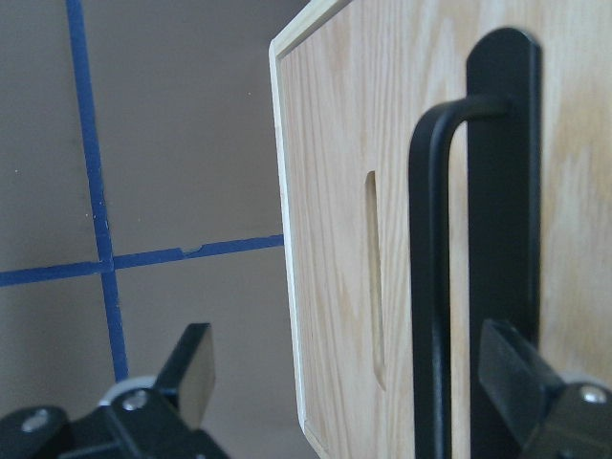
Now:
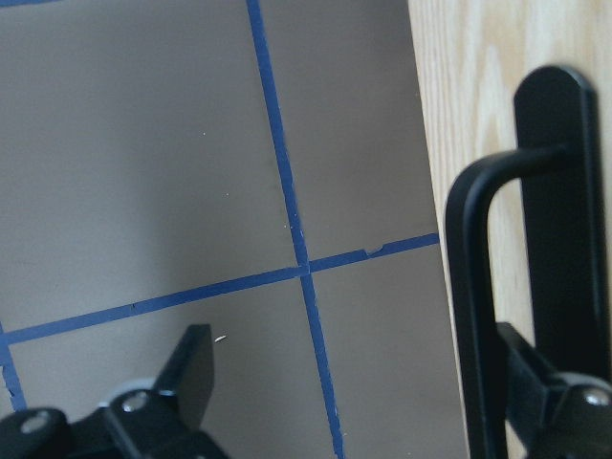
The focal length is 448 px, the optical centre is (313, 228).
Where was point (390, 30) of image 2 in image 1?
[226, 21]
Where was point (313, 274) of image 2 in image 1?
[117, 272]
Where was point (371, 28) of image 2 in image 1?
[205, 15]
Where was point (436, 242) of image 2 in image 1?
[261, 247]
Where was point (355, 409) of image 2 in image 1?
hidden
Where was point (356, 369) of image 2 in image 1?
hidden
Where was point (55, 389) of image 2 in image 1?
out of view
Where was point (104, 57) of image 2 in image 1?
out of view
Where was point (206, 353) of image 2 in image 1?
on the gripper
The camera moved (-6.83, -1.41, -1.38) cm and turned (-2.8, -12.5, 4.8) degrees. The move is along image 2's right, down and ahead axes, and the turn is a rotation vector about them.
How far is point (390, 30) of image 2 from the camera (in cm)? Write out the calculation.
Match in image 1: (226, 21)
Lens distortion: small
Corrected for the turn = (226, 21) rotated by (2.8, 12.5, -4.8) degrees = (306, 3)
Parallax in x = 306 - 390 = -84 px
Pixels from centre = 306 - 313 = -7 px
Depth = (focal length * move right - pixels from centre * move ahead) / parallax = (448 * (-6.83) - (-7) * (-1.38)) / (-84) = (-3059.84 - 9.66) / (-84) = -3069.5 / (-84) = 36.5 cm
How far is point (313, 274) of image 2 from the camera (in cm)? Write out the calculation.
Match in image 1: (117, 272)
Lens distortion: small
Corrected for the turn = (117, 272) rotated by (2.8, 12.5, -4.8) degrees = (228, 259)
Parallax in x = 228 - 313 = -85 px
Pixels from centre = 228 - 313 = -85 px
Depth = (focal length * move right - pixels from centre * move ahead) / parallax = (448 * (-6.83) - (-85) * (-1.38)) / (-85) = (-3059.84 - 117.3) / (-85) = -3177.14 / (-85) = 37.4 cm
